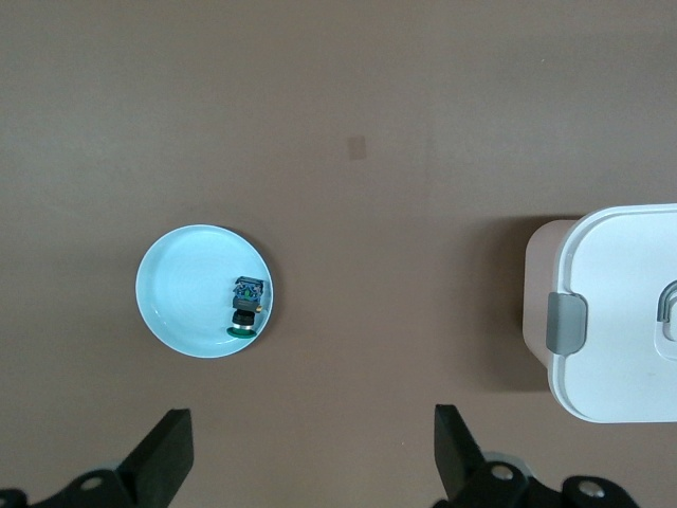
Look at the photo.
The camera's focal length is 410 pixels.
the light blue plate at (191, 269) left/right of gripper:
left
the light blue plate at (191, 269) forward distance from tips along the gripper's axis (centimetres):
40.1
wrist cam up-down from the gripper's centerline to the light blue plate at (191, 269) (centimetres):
1.2 up
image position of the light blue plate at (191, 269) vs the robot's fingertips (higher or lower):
higher
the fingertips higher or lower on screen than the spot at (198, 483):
higher
